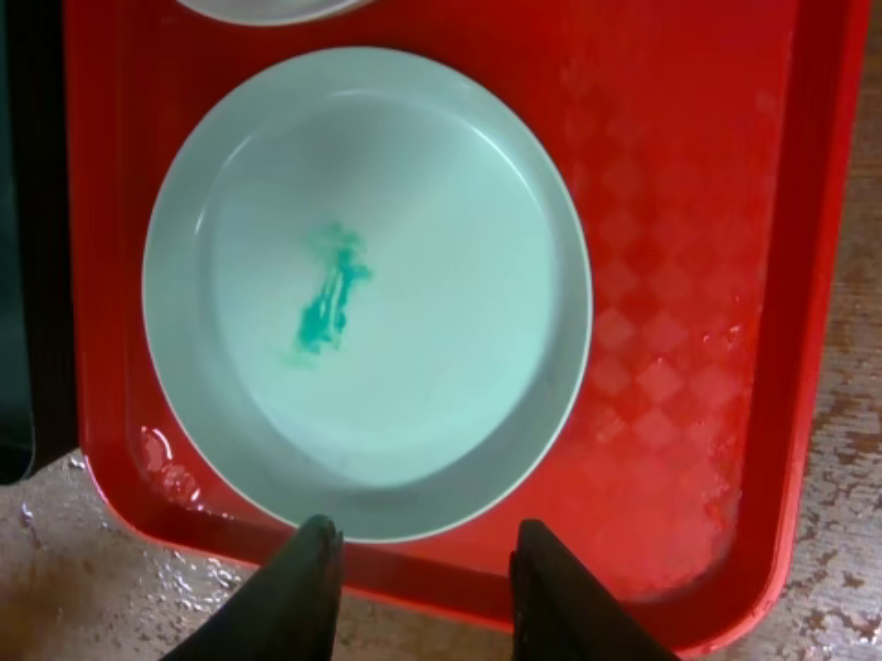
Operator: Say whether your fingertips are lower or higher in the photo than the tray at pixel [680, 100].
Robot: Lower.
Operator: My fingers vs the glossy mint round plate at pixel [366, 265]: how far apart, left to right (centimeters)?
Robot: 2.3 centimeters to the left.
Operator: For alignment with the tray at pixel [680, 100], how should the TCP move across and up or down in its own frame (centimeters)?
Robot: 8.7 centimeters to the right and 5.8 centimeters up.
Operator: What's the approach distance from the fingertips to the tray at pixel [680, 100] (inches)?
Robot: 5.6 inches.
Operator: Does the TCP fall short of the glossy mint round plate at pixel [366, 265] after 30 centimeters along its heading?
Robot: No.
